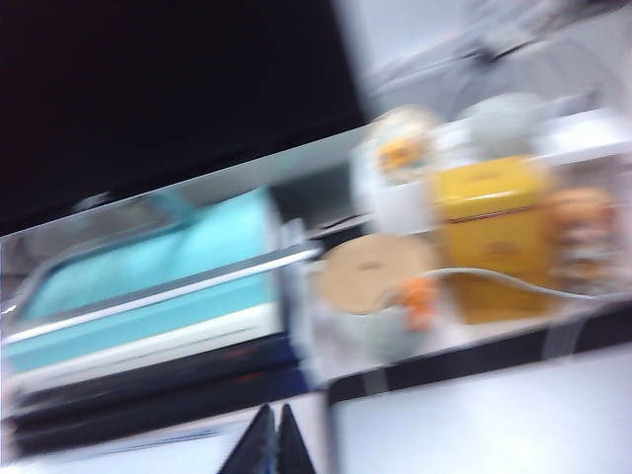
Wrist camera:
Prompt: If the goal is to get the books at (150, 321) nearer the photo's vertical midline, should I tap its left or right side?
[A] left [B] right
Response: A

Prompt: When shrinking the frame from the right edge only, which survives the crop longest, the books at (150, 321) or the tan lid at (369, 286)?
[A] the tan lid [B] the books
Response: B

